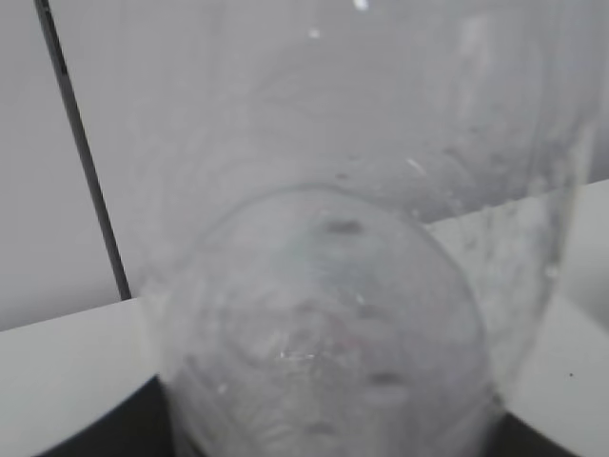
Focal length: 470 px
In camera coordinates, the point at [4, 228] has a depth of 304 millimetres.
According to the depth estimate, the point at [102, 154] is 302 millimetres from the camera.
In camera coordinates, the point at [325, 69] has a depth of 324 millimetres.
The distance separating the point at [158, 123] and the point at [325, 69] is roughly 118 millimetres.
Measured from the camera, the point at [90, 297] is 348 millimetres away.
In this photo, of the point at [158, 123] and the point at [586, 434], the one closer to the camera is the point at [586, 434].
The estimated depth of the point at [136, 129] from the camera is 300 millimetres.
